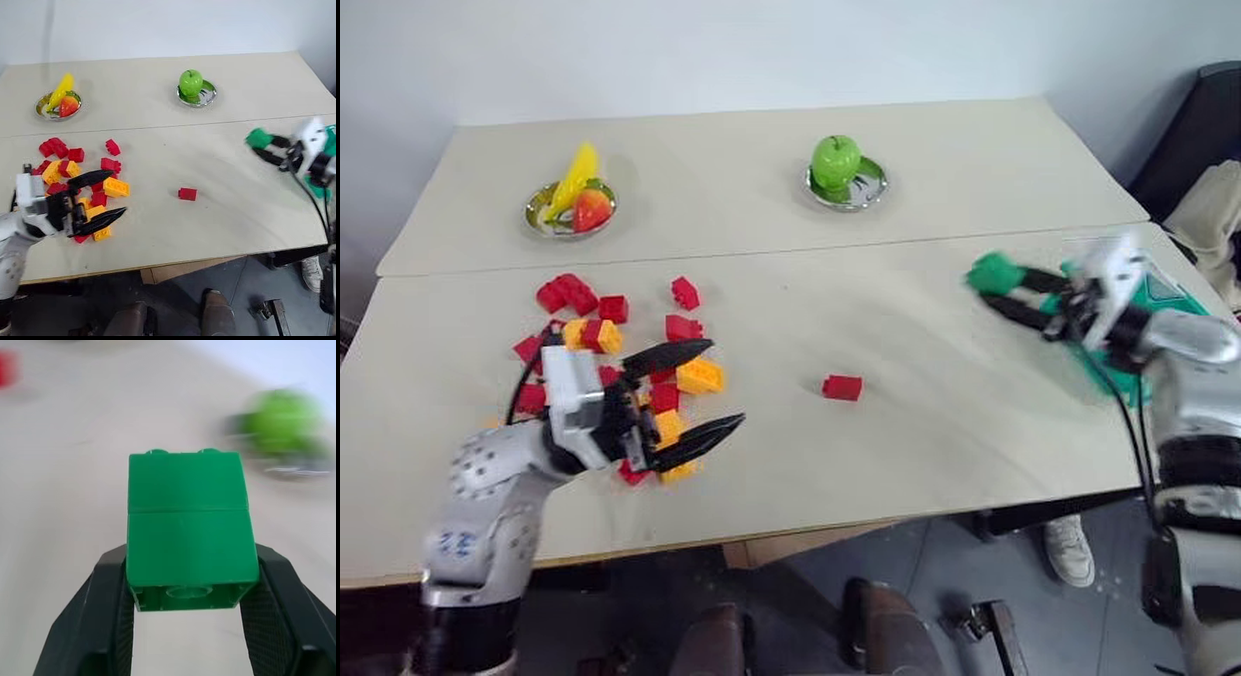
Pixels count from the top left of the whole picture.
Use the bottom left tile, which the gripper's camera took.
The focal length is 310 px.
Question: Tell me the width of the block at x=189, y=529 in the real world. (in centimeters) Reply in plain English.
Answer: In reality, the block at x=189, y=529 is 3.1 cm wide.

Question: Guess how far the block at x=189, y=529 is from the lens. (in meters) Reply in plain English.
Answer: The camera sees the block at x=189, y=529 at a depth of 0.077 m.

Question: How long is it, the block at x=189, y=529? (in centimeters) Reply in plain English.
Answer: In the real world, the longest dimension of the block at x=189, y=529 is about 4.5 cm.

